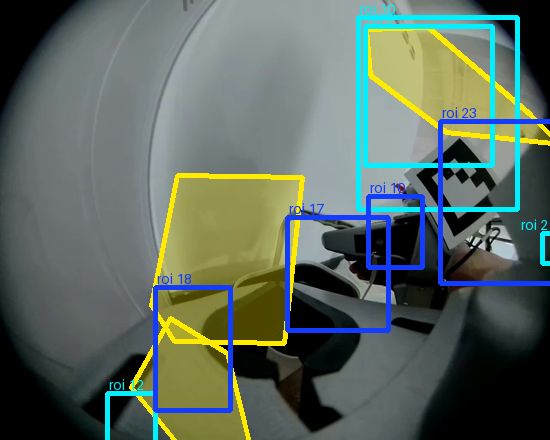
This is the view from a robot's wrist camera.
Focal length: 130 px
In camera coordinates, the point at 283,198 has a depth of 26.6 cm.
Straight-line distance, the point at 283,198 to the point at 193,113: 20.9 cm.
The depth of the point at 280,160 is 22.2 cm.
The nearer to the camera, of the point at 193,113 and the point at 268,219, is the point at 193,113.
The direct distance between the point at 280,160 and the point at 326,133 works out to 12.8 cm.
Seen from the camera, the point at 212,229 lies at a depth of 22.0 cm.
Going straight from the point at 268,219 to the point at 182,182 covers 17.4 cm.
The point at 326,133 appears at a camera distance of 23.7 cm.
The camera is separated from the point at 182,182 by 16.1 cm.
